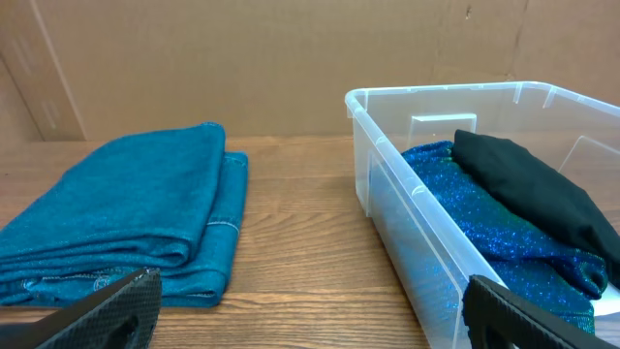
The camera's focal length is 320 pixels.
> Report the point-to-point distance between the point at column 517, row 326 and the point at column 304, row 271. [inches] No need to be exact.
10 in
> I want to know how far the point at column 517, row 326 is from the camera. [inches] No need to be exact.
3 in
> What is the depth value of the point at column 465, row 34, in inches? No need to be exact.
21 in
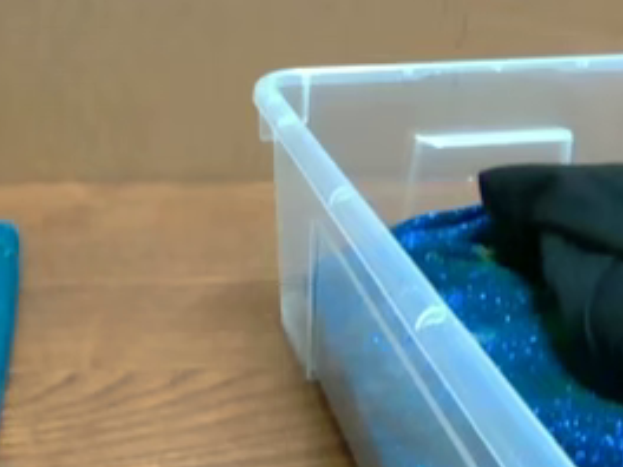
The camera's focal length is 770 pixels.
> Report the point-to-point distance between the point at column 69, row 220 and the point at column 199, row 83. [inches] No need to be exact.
6 in
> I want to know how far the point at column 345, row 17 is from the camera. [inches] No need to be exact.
23 in
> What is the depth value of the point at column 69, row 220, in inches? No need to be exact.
21 in
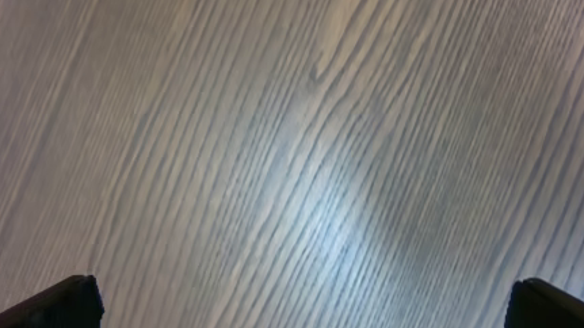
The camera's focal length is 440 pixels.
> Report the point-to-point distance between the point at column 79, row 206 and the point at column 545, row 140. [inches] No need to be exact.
14 in
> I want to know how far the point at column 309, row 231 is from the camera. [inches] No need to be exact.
13 in
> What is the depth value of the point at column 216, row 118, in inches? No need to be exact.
14 in
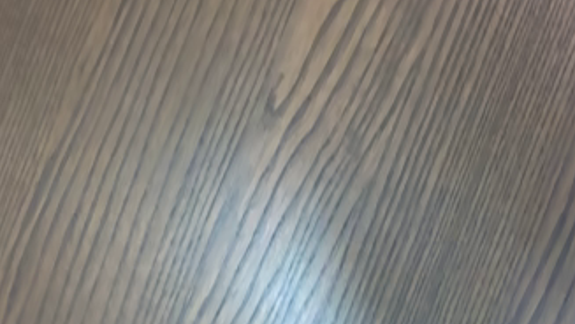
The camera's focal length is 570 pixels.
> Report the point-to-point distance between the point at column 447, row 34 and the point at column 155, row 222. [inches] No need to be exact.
8 in
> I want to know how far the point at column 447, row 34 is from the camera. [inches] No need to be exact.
13 in
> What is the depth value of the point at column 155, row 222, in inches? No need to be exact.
13 in
